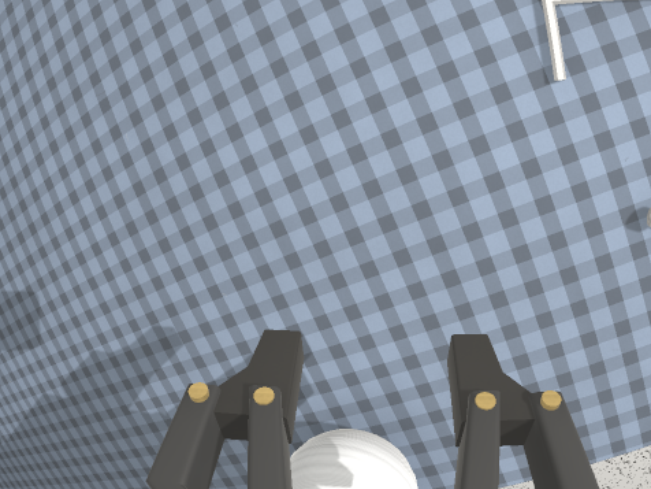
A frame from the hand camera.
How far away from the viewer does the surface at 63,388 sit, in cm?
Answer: 27.3cm.
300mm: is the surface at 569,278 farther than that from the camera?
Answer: No.
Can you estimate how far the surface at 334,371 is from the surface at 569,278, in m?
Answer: 0.101m.
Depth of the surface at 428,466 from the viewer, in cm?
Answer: 20.7cm.
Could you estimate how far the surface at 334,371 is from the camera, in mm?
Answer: 208mm.
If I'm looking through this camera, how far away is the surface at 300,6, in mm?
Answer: 171mm.
